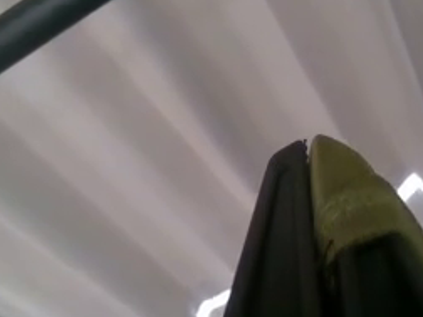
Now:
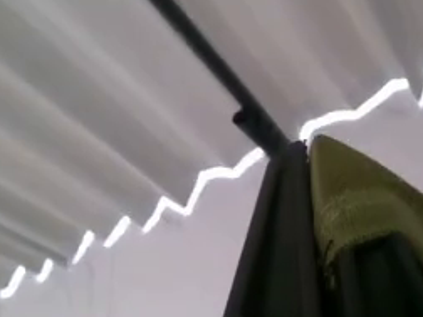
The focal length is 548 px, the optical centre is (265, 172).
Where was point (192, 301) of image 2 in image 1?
out of view
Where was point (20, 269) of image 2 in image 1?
out of view
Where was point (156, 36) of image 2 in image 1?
[25, 245]
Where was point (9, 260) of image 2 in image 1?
out of view
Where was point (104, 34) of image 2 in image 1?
out of view
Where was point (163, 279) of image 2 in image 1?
out of view
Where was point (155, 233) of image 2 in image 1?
out of view
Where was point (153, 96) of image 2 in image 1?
[25, 304]
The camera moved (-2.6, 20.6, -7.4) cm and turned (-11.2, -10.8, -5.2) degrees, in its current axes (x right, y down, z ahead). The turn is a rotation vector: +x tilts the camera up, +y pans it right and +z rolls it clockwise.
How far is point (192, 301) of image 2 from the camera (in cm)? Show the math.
Same point in image 1: out of view, so can't triangulate
Depth by eye ≈ 151.5 cm
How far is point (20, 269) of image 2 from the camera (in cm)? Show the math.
Same point in image 1: out of view, so can't triangulate
Depth by eye ≈ 186.6 cm
